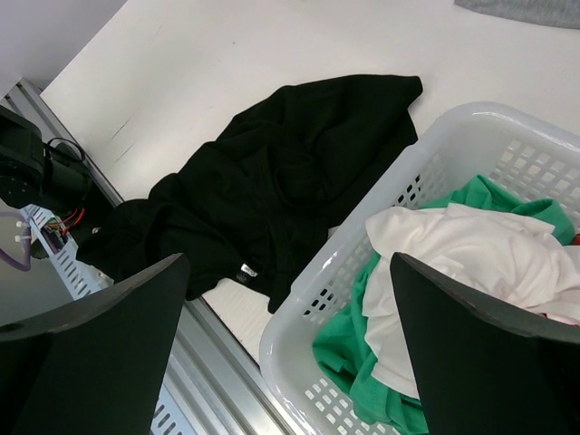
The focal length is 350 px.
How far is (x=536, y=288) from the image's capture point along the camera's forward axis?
0.21 metres

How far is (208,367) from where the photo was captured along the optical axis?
0.37 metres

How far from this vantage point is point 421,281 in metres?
0.12

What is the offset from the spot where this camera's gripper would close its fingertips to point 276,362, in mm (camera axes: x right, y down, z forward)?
(-9, 81, 99)

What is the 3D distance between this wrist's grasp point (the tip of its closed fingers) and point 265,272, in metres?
0.21

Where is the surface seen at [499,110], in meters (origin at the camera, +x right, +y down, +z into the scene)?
(0.149, -0.080, 0.250)

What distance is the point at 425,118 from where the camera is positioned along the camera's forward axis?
0.38m

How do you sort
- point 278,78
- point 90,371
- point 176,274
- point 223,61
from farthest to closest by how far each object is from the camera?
point 223,61 > point 278,78 > point 176,274 > point 90,371

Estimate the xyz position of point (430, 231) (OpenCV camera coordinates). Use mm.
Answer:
(88, 6, 224)

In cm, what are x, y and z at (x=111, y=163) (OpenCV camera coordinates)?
(-25.6, -8.4, 50.2)

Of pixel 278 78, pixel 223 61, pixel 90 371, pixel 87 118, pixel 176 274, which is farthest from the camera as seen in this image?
pixel 87 118

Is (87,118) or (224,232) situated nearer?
(224,232)

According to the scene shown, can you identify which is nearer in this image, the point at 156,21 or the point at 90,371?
the point at 90,371

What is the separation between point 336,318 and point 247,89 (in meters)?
0.32

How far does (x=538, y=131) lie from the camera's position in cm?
23.9

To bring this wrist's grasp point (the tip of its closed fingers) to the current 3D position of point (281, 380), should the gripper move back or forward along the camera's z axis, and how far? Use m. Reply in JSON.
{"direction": "forward", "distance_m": 0.093}

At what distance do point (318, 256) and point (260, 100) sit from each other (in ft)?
0.90

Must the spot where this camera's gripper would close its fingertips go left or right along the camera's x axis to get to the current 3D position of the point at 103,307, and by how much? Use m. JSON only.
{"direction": "left", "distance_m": 0.046}

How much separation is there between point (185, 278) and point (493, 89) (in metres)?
0.37

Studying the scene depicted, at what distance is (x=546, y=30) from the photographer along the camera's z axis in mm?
368

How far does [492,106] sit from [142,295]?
262mm

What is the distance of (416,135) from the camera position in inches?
14.71

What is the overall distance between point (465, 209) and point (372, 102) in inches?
7.52

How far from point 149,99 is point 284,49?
21.2cm

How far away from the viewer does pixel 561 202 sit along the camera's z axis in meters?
0.26

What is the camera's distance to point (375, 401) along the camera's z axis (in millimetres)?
239

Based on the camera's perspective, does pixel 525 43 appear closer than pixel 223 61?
Yes
